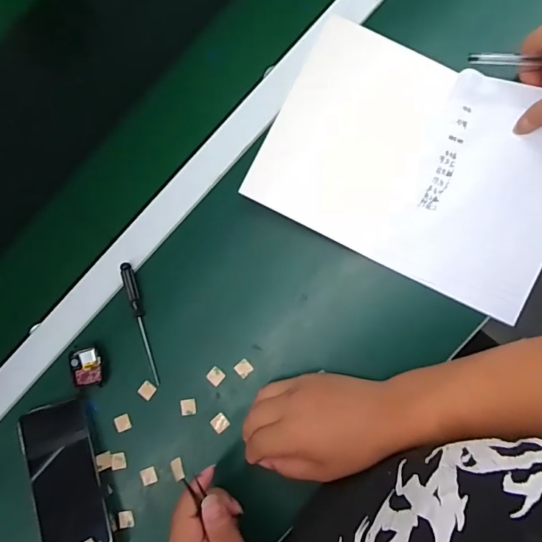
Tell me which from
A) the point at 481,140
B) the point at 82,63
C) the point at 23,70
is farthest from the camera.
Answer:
the point at 82,63

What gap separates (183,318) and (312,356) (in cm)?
14.2

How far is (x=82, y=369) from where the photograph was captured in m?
0.46

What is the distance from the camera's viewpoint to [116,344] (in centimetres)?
45.8

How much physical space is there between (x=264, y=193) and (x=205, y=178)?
3.13 inches

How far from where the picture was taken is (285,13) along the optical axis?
0.47m

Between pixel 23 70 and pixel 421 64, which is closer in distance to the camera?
pixel 421 64

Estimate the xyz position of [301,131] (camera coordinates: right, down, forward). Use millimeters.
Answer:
(31, -144, 435)

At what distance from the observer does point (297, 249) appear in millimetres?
435

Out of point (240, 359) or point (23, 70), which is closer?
point (240, 359)

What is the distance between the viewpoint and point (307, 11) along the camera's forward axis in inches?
18.39

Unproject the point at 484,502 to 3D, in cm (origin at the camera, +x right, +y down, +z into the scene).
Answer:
(11.7, 12.7, 23.1)

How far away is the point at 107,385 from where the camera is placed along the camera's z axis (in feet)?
1.49

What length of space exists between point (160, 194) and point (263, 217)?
0.12 meters

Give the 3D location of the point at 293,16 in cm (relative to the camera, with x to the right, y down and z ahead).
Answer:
(2.5, -28.3, 46.8)

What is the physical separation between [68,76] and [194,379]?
591 millimetres

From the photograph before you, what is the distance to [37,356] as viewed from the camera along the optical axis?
0.48 metres

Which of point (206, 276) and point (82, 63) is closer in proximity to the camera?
point (206, 276)

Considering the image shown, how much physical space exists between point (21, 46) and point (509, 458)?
2.610 ft

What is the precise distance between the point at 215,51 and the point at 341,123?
0.544 ft

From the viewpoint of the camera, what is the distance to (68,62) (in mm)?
718

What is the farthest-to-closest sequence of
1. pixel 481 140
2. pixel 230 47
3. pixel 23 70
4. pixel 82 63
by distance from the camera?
pixel 82 63 → pixel 23 70 → pixel 230 47 → pixel 481 140

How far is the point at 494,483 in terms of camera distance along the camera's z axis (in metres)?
0.24
